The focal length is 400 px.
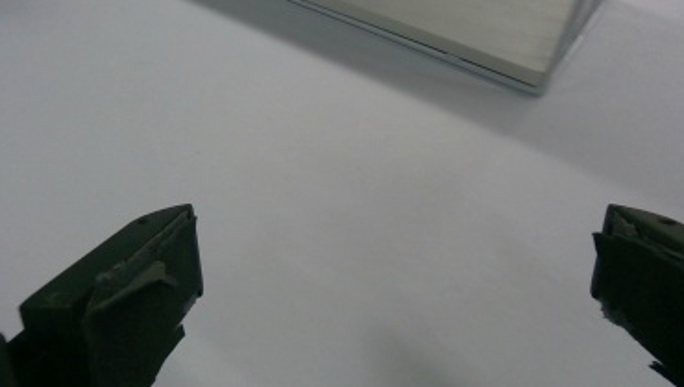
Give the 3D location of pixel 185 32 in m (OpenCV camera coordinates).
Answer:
(-0.112, -0.116, 0.294)

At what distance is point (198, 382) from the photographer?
0.147 meters

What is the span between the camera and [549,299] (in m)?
0.160

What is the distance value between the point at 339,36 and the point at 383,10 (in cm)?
3.5

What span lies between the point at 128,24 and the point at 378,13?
18.4 centimetres

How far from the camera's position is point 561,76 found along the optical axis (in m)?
0.247

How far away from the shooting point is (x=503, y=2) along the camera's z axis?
0.905 ft

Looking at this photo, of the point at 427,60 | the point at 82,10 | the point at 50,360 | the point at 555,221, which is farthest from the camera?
the point at 82,10

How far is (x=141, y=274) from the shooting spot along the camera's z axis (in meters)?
0.069

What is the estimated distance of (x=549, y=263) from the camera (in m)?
0.169

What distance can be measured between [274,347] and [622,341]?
0.133 metres

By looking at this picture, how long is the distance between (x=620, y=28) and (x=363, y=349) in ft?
0.960

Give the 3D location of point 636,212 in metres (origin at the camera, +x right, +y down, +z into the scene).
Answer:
(0.061, 0.004, 0.080)

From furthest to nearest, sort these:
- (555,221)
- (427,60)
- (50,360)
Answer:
(427,60) > (555,221) > (50,360)

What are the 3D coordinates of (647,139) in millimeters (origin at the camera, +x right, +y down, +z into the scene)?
(168, -29, 211)

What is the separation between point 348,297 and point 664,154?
7.27 inches

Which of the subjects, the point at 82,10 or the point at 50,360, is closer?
the point at 50,360

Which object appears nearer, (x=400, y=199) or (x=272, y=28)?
(x=400, y=199)

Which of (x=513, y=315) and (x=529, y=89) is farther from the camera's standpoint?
(x=529, y=89)

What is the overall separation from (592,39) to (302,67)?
203 millimetres

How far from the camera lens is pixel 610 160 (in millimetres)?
204

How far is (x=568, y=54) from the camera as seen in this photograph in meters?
0.262

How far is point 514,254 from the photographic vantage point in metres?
0.173
